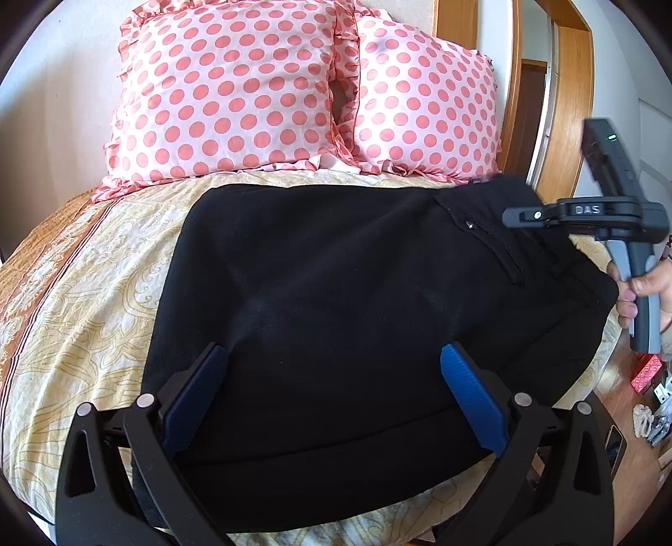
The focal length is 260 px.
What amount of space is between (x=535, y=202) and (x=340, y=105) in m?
0.439

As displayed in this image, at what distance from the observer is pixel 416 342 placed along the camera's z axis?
0.115 meters

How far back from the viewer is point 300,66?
0.337m

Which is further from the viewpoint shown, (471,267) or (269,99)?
(269,99)

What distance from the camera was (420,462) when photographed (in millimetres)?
77

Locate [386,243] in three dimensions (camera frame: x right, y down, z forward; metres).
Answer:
(0.031, -0.019, 0.156)

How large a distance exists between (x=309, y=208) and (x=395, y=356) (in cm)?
11.7

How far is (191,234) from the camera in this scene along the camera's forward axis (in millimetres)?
149

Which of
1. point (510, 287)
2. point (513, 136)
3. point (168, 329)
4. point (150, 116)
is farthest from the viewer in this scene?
point (513, 136)

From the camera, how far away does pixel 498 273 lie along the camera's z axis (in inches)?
5.89

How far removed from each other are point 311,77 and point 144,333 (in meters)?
0.456

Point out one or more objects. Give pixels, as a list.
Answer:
- cream patterned bed sheet [84,319]

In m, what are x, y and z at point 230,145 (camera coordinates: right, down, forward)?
(-0.169, -0.208, 0.353)

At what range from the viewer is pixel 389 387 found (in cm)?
10.0

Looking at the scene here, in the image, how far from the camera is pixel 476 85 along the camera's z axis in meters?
0.396

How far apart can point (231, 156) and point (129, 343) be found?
348 millimetres

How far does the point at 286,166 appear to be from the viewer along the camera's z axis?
1.302 feet

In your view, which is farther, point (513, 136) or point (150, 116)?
point (513, 136)
